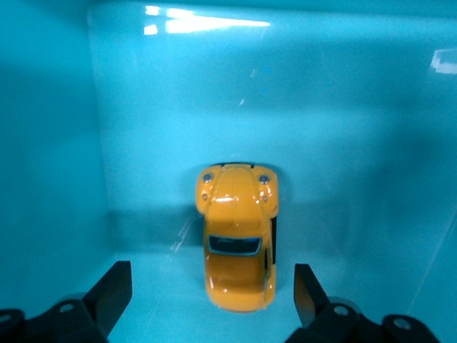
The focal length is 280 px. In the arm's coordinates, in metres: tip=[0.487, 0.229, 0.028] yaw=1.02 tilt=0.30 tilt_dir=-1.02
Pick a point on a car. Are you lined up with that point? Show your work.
Car: pixel (238, 236)
Going straight down, the gripper lands at: (213, 279)
Error right in the picture ~ 0.015 m
Error up in the picture ~ 0.029 m
Picture right, in the arm's axes = (cos(yaw), sin(yaw)) = (cos(1.02), sin(1.02)) = (0.523, 0.852)
Picture up, in the arm's axes = (-sin(yaw), cos(yaw)) = (-0.852, 0.523)
Move = error right * picture right + error up * picture up = 0.015 * (0.523, 0.852) + 0.029 * (-0.852, 0.523) = (-0.017, 0.028) m
Target = tip + move = (0.487, 0.229) + (-0.017, 0.028) = (0.470, 0.257) m
Distance to move = sqrt((-0.017)**2 + 0.028**2) = 0.033 m
Lined up (within 0.02 m)? 0.033 >= 0.02, so no
